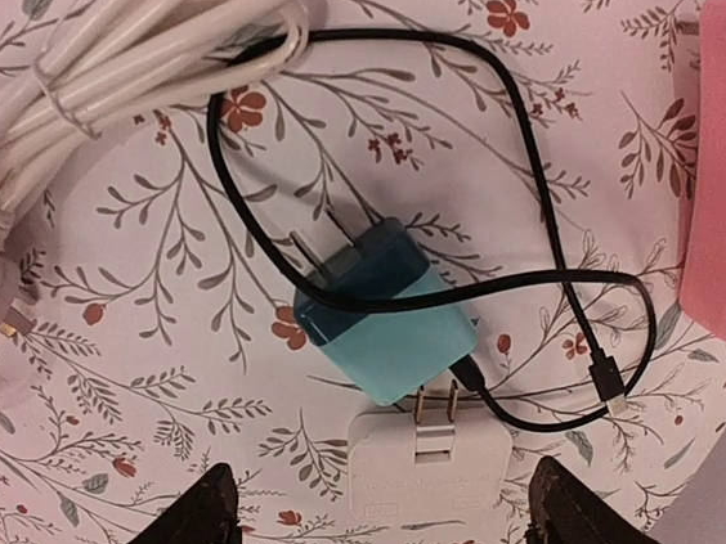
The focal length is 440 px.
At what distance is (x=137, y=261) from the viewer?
0.458ft

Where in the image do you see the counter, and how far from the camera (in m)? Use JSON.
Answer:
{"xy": [158, 378], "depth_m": 0.156}

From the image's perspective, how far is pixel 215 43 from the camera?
0.309 feet

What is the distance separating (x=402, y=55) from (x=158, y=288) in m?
0.112

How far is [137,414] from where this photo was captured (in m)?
0.161

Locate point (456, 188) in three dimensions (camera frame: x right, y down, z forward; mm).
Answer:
(30, -27, 139)

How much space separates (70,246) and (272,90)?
3.62 inches

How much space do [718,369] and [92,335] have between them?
300 mm

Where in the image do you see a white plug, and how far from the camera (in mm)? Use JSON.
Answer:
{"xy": [421, 475], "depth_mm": 158}

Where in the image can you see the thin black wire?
[376, 35]

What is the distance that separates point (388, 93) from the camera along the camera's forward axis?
12.7 cm

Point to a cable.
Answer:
(211, 145)

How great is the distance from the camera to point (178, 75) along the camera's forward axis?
0.115 m

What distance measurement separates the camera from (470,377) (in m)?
0.153

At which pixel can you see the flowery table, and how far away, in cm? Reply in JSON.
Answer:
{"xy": [131, 378], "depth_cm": 15.5}

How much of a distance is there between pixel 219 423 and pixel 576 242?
0.154 metres

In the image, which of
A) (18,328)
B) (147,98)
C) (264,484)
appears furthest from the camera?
(264,484)

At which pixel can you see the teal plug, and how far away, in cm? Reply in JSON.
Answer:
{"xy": [397, 320], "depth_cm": 12.6}

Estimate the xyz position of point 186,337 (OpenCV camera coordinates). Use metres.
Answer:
(-0.064, 0.024, 0.150)

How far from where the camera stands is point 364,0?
0.383 ft

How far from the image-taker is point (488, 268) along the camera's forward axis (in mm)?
149

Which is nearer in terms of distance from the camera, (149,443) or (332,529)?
(149,443)

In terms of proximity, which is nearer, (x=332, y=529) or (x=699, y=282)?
(x=699, y=282)
